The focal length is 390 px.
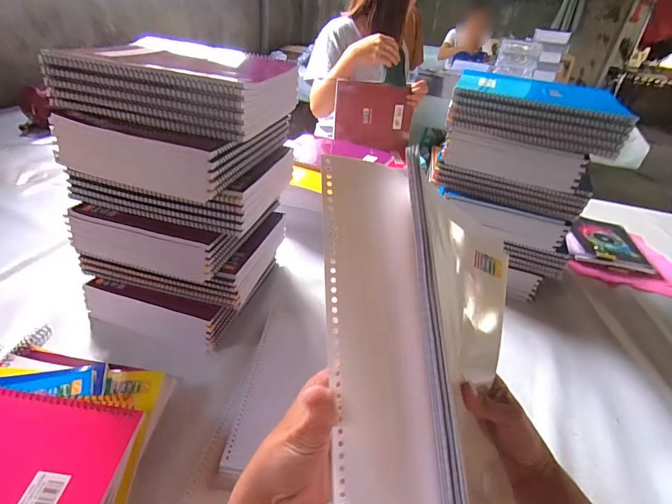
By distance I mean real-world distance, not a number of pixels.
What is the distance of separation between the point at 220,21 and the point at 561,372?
2460mm

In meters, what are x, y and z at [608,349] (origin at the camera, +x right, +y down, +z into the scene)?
(0.445, 0.159, 0.630)

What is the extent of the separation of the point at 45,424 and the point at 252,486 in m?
0.234

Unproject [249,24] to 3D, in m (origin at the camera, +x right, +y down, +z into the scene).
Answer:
(-0.555, -1.461, 2.482)

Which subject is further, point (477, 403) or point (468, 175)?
point (468, 175)

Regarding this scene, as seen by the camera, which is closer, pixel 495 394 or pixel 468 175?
pixel 495 394

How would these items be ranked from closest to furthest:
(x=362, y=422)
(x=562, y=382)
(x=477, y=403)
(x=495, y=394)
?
1. (x=362, y=422)
2. (x=477, y=403)
3. (x=495, y=394)
4. (x=562, y=382)

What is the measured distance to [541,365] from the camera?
0.599 meters

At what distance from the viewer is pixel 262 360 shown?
0.514 meters

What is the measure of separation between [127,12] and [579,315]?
6.112 ft

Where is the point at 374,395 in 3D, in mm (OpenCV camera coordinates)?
(23, 87, 233)

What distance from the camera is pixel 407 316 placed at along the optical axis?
25.0 centimetres

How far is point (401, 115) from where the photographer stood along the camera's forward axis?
1.171m

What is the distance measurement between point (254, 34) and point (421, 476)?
287.2 centimetres

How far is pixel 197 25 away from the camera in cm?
205.1

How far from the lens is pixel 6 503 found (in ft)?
0.990

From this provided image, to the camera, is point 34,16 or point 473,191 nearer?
point 473,191

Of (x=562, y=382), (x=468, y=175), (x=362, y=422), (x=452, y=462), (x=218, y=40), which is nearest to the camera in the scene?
(x=452, y=462)

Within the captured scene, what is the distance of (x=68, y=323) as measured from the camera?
0.596 meters

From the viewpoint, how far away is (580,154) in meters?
0.554

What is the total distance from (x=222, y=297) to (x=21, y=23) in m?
1.433

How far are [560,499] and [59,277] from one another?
75.8cm

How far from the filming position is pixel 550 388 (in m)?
0.566
